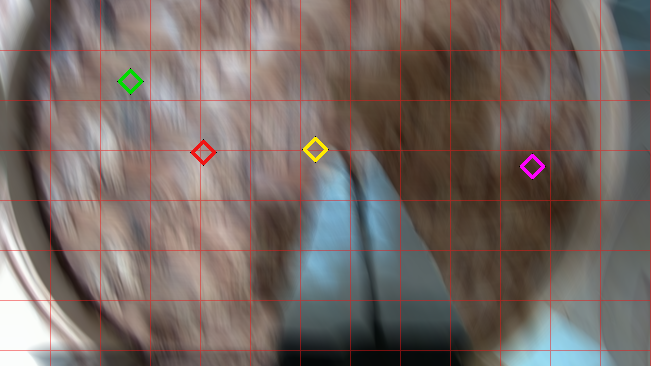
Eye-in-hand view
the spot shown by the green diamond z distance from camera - 126 millimetres
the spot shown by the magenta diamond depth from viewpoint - 157 millimetres
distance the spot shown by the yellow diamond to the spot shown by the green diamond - 76 millimetres
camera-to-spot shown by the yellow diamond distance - 139 millimetres
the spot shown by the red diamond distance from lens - 135 millimetres
